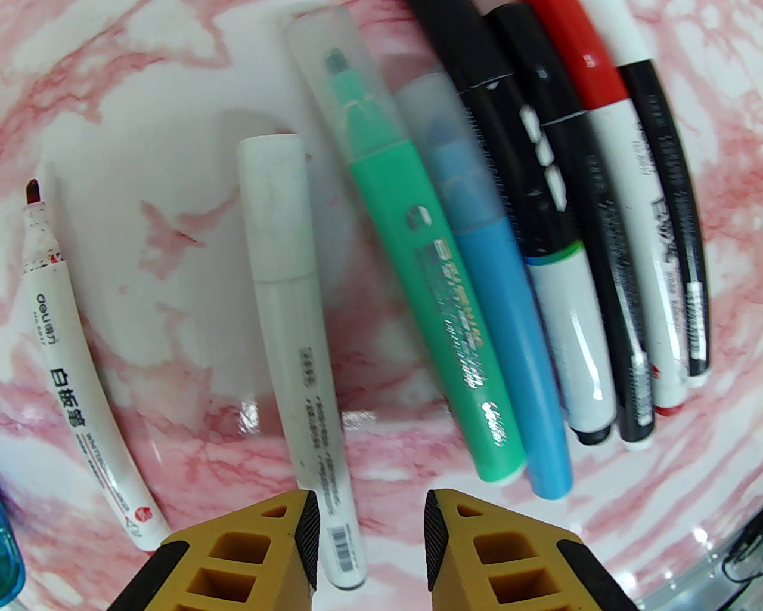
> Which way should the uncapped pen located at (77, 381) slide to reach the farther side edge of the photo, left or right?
Right.
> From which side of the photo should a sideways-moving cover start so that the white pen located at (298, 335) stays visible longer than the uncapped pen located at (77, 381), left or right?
Left.
